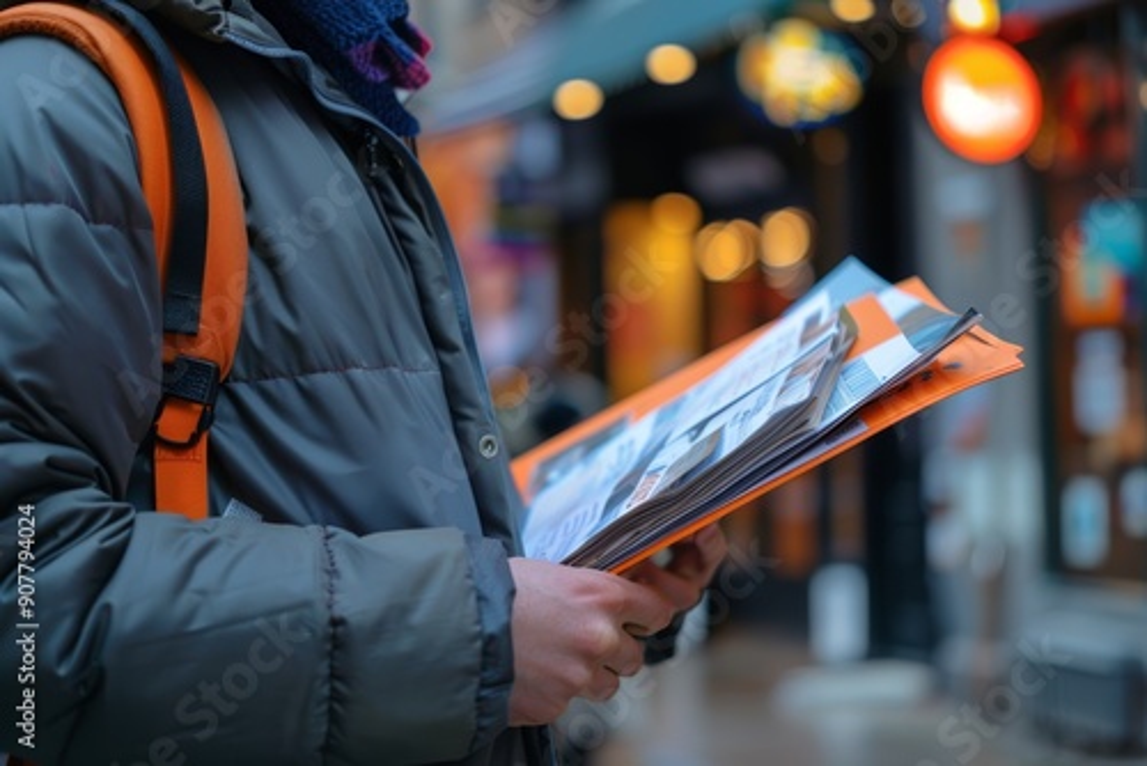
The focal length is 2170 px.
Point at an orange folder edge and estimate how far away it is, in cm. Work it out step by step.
Position in the image: (875, 416)
Opposite edges: (517, 480), (1021, 347)
Size in the image = √((1021 − 517)² + (480 − 347)²) = 521 px
True size ≈ 34.0 cm
Depth = focal length × true size ÷ size in the image = 2170 × 34.0 ÷ 521 = 141.6 cm
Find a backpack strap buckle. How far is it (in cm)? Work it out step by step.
Position in the image: (186, 400)
Opposite edges: (175, 446), (198, 358)
Size in the image = √((198 − 175)² + (446 − 358)²) = 91 px
True size ≈ 5.6 cm
Depth = focal length × true size ÷ size in the image = 2170 × 5.6 ÷ 91 = 133.5 cm
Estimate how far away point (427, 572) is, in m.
1.332
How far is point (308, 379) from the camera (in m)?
1.395
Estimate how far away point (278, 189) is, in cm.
141.5
